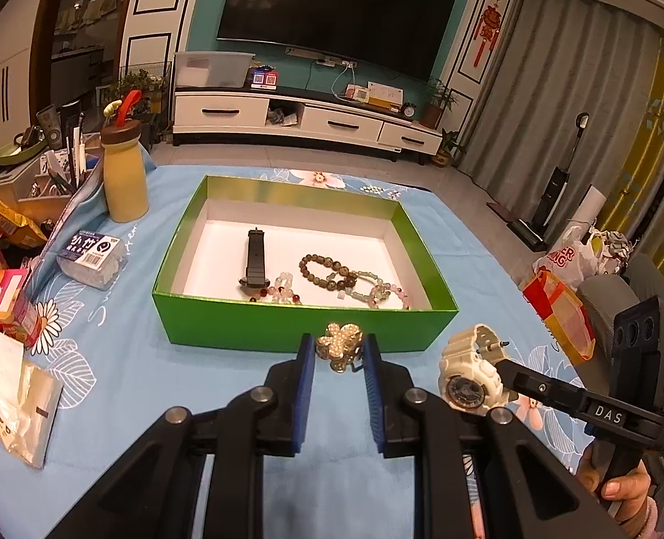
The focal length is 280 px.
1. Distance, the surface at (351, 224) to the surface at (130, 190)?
32.8 cm
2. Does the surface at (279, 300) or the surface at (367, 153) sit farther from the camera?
the surface at (367, 153)
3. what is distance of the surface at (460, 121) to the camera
227.1 cm
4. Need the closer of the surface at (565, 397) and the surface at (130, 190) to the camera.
the surface at (565, 397)
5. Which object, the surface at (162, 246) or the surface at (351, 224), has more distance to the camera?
the surface at (351, 224)
